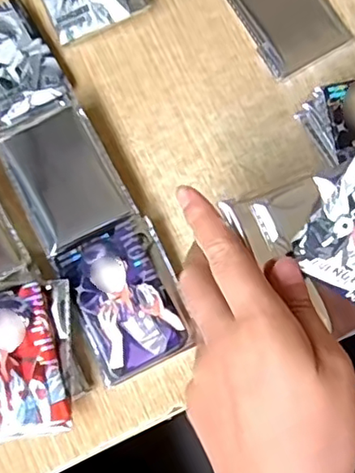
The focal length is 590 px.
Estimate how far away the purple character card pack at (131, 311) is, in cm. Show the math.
Edge pixels: (97, 233), (153, 365)
Actual size ≈ 9.0 cm
Apparent size = √((153 − 97)² + (365 − 233)²) = 143 px
Distance from the camera = focal length × actual size ÷ apparent size = 590 × 9.0 ÷ 143 = 37.1 cm
